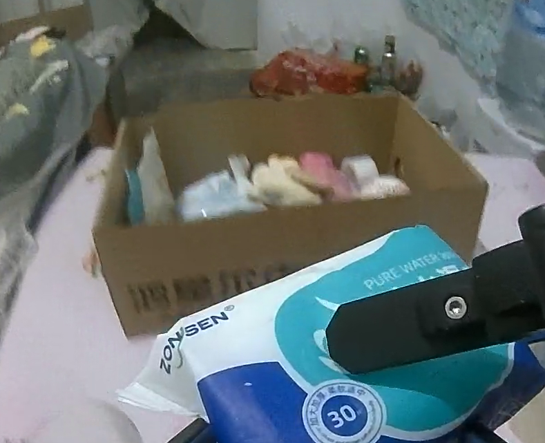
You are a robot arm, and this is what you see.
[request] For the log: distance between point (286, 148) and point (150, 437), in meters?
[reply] Best guess: 0.34 meters.
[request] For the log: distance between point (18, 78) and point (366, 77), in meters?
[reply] Best guess: 1.67 meters.
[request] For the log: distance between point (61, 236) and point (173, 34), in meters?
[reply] Best guess: 2.74 meters.
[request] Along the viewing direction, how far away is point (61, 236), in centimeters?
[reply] The camera is 55 centimeters from point (61, 236).
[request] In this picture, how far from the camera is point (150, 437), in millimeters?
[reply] Maybe 334 millimeters.
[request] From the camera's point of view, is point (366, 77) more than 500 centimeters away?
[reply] Nope
